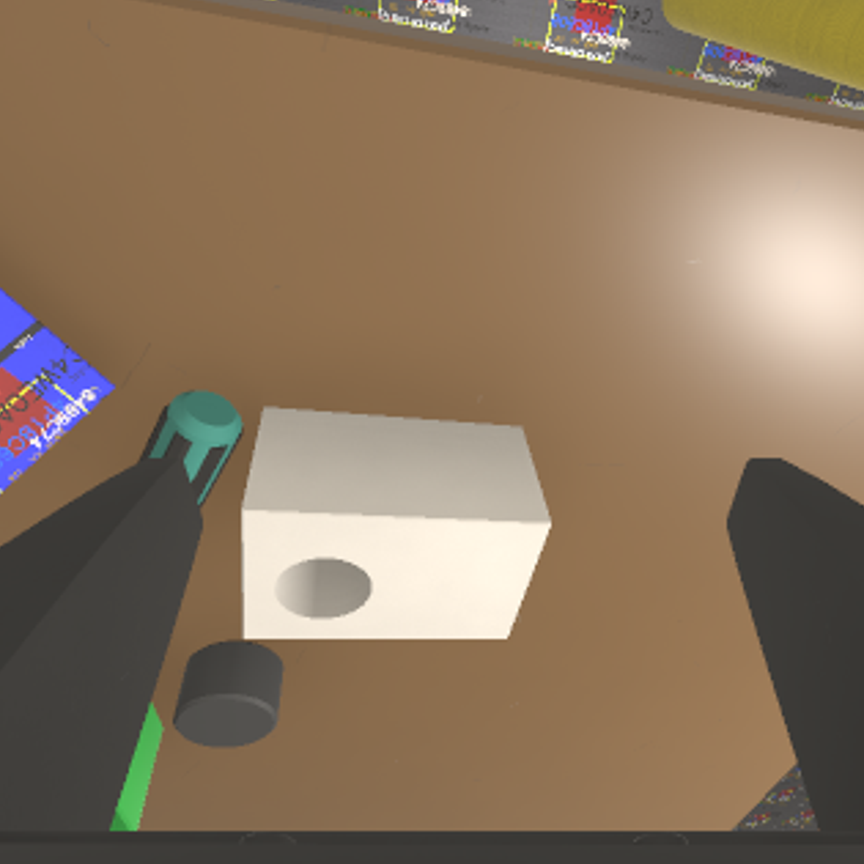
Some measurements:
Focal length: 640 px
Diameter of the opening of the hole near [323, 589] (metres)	0.028
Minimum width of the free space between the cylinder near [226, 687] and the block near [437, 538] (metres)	0.066
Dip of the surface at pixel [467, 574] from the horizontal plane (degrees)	0
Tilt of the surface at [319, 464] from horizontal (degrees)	90
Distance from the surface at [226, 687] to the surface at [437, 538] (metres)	0.131
